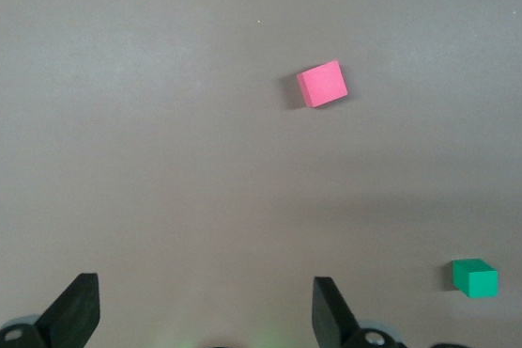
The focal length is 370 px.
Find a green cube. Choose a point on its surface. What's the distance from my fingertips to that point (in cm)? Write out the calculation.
Where the fingertips would meet: pixel (206, 297), depth ≈ 16.4 cm
Green cube: pixel (475, 277), depth ≈ 64.1 cm
Forward = object depth − fingertip depth = 64.1 − 16.4 = 47.7 cm
Right of the fingertips ≈ 44.8 cm
Down from the fingertips ≈ 14.8 cm
Straight-line distance = √(forward² + right² + down²) = √(47.7² + 44.8² + 14.8²) = 67.1 cm
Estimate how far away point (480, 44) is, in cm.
62.5
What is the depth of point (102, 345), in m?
0.743
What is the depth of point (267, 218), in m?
0.688
